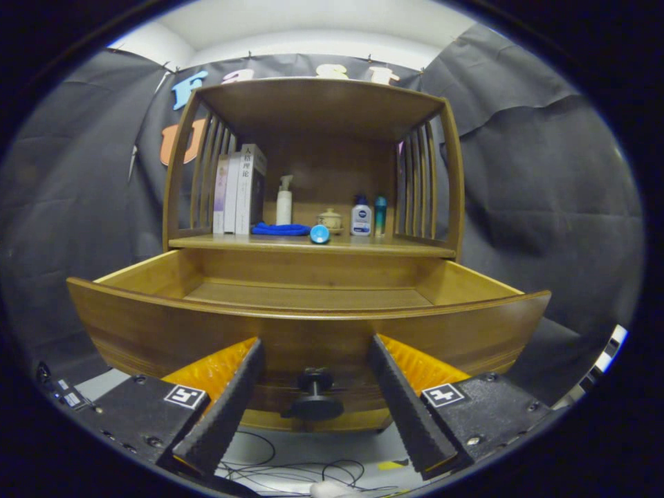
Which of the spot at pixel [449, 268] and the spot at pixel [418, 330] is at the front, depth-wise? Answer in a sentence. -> Depth-wise, of the spot at pixel [449, 268] and the spot at pixel [418, 330], the nearer is the spot at pixel [418, 330].
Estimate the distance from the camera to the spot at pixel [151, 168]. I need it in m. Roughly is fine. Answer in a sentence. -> The distance from the camera to the spot at pixel [151, 168] is 0.84 metres.
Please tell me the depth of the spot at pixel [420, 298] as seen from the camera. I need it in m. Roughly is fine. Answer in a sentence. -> The spot at pixel [420, 298] appears at a camera distance of 0.42 metres.
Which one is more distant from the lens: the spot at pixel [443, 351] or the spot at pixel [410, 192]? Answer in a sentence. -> Ranking the spot at pixel [443, 351] and the spot at pixel [410, 192] by depth, the farther comes out as the spot at pixel [410, 192].
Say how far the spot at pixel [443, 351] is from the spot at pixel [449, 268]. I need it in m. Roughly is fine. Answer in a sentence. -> The straight-line distance between the spot at pixel [443, 351] and the spot at pixel [449, 268] is 0.24 metres.
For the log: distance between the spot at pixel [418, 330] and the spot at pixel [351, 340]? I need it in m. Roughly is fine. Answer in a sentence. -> The spot at pixel [418, 330] and the spot at pixel [351, 340] are 0.05 metres apart.
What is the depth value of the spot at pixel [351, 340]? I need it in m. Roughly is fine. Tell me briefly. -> The spot at pixel [351, 340] sits 0.14 metres from the camera.
